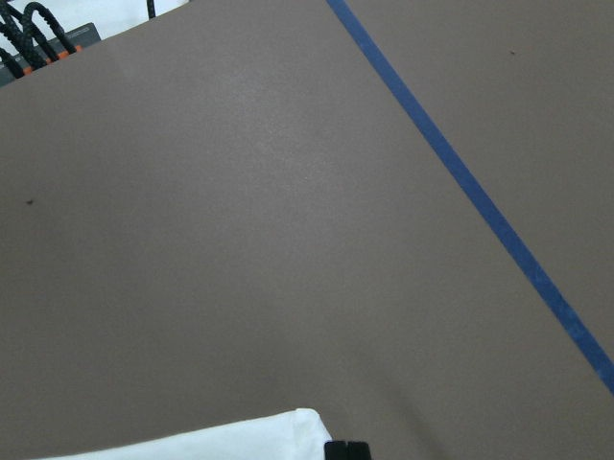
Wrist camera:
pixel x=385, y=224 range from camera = 24 centimetres
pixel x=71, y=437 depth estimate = 21 centimetres
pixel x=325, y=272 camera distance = 23 centimetres
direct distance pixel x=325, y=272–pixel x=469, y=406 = 9 centimetres
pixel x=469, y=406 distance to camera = 21 centimetres
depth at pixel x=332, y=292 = 23 centimetres
